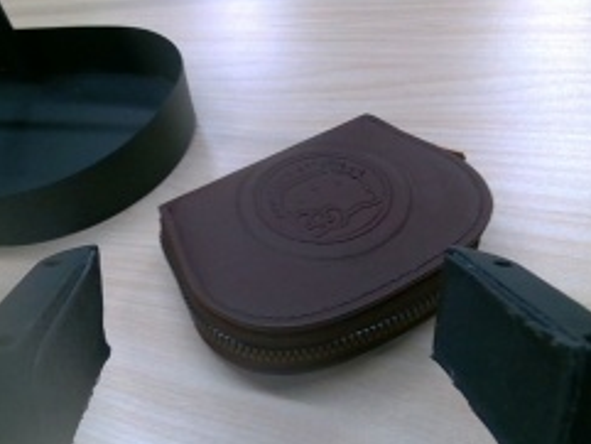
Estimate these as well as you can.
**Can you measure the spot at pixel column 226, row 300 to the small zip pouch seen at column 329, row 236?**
approx 4.0 cm

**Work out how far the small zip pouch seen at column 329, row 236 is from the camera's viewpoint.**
Somewhere near 17.6 cm.

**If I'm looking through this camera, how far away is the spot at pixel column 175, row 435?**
Estimated at 15.9 cm.

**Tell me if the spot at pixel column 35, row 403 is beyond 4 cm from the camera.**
yes

